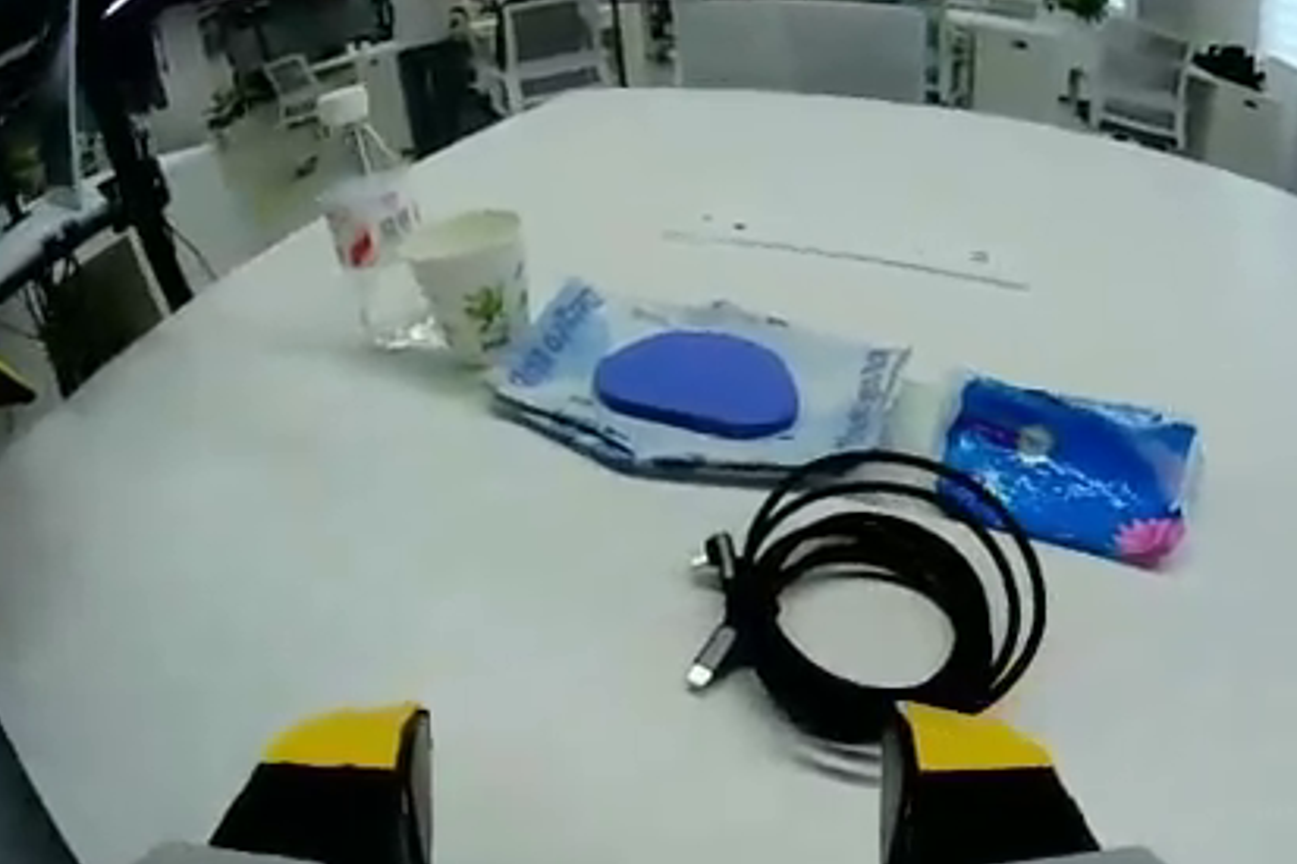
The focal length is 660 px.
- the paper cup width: 6.2 cm
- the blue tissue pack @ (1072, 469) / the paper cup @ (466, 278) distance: 32.8 cm
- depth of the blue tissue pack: 26.2 cm
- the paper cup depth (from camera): 35.4 cm
